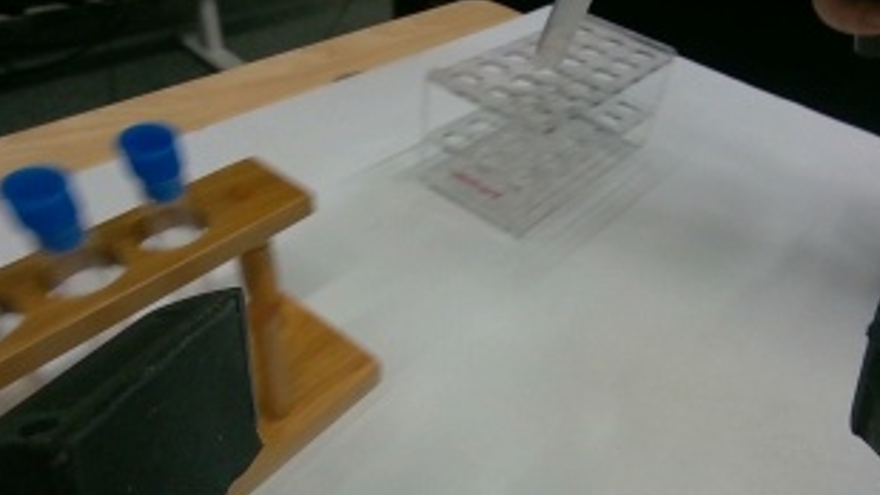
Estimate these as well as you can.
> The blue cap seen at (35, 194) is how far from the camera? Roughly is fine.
~15 centimetres
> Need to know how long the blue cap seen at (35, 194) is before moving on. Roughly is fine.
~2 centimetres
